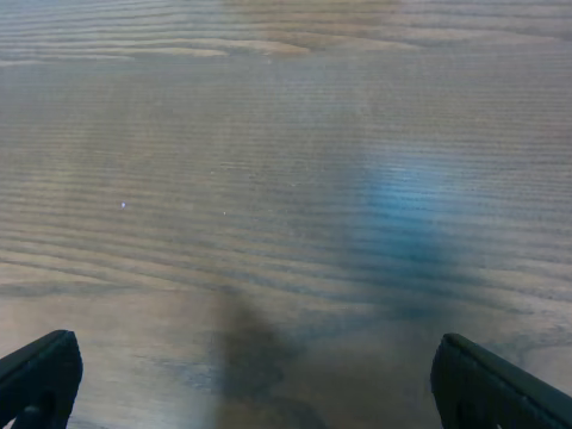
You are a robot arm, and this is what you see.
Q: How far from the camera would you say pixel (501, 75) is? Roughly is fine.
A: About 0.25m from the camera.
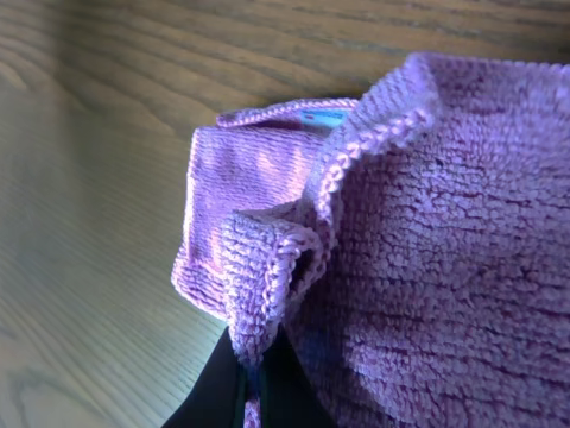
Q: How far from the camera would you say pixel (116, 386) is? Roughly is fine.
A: About 0.23m from the camera.
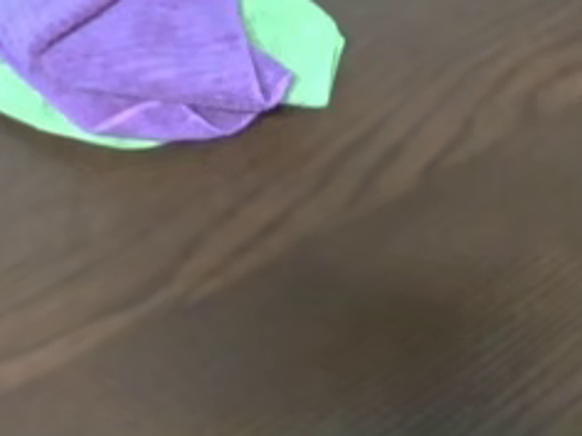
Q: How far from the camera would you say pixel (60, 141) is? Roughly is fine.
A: About 0.50m from the camera.
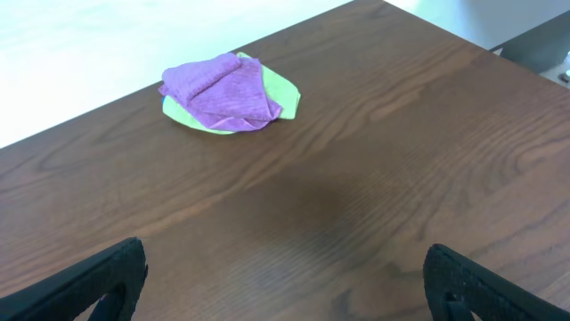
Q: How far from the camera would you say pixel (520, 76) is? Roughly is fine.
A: About 0.47m from the camera.
